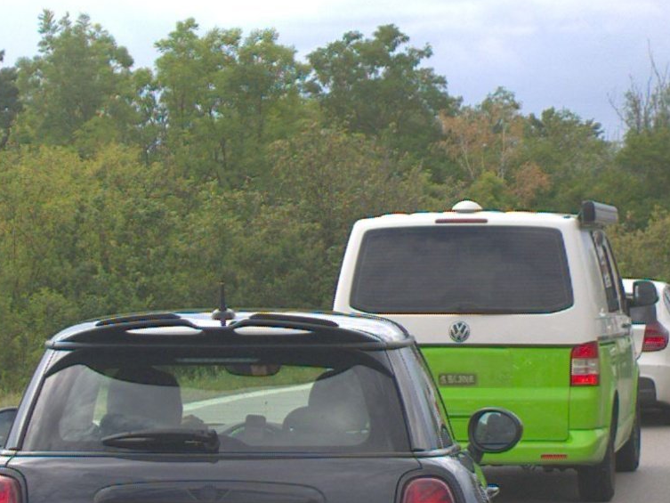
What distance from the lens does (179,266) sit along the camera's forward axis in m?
52.9

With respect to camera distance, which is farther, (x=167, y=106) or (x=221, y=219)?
(x=167, y=106)

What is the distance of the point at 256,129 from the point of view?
6740cm

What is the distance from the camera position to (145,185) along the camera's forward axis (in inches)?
2379

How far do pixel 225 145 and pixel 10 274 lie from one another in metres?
15.6

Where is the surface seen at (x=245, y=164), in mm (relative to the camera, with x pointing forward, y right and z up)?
(67766, -1995, 1929)

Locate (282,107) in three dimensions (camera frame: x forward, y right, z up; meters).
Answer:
(70.00, -1.21, 3.28)

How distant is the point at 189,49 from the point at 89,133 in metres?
2.91

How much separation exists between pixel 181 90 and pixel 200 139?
46.6 inches

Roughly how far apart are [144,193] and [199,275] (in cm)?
209

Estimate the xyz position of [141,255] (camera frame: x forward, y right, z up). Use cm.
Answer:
(5289, -338, -7)

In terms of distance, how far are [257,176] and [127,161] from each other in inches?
315

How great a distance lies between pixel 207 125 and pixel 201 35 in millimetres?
2470

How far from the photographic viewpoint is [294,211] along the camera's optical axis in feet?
191

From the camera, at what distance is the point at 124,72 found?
230 ft

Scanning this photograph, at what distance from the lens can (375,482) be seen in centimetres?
866

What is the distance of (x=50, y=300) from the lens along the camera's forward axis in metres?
53.9

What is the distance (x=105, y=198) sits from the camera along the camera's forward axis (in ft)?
177

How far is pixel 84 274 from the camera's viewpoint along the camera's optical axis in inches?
2082
